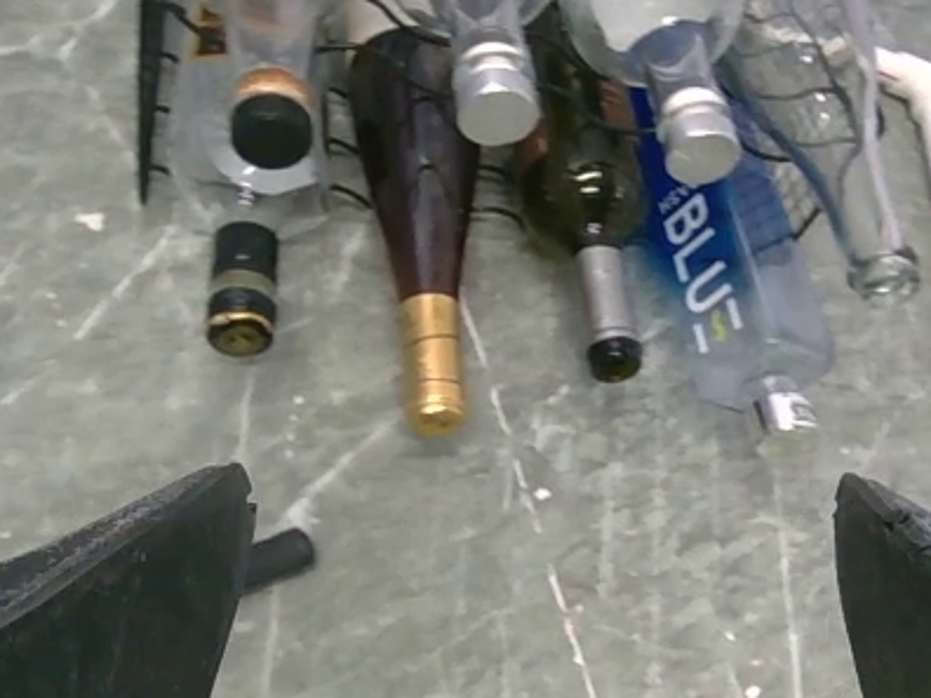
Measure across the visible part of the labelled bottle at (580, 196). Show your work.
Physical span ≈ 6.7 cm
Edges: (522, 204), (644, 188)
Apparent span = √((644 - 522)² + (204 - 188)²) = 123 px
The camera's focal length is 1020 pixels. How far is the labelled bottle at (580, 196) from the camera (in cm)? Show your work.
Distance from the camera = focal length × physical span / apparent span = 1020 × 6.7 / 123 = 55.6 cm
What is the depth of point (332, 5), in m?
0.405
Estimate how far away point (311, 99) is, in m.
0.368
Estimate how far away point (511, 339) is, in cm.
55.6
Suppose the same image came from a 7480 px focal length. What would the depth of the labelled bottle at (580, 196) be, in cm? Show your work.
Distance from the camera = focal length × physical span / apparent span = 7480 × 6.7 / 123 = 407.4 cm
